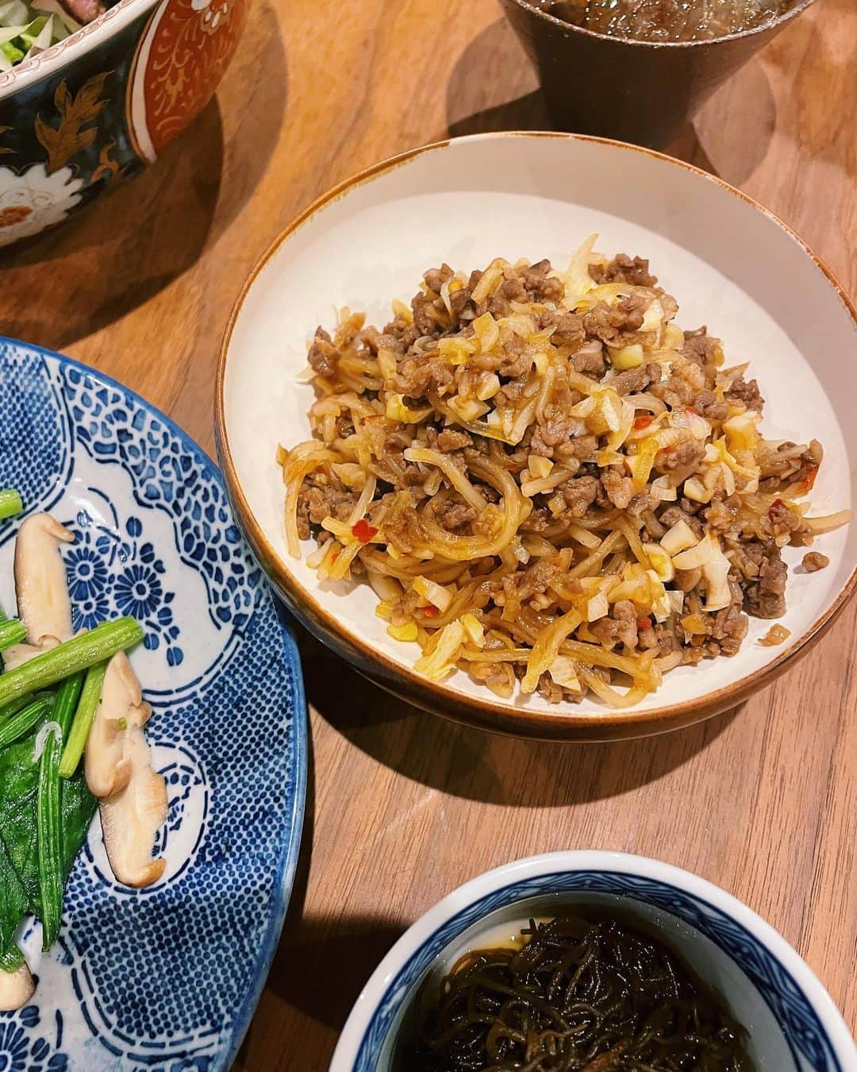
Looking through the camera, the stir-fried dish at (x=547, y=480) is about 30.5cm away.
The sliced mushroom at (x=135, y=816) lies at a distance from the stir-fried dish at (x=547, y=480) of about 14.0cm.
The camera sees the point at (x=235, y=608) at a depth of 31.7cm.
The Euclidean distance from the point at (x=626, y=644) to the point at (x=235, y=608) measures 10.5cm.
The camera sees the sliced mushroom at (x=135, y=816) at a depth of 30.6cm.
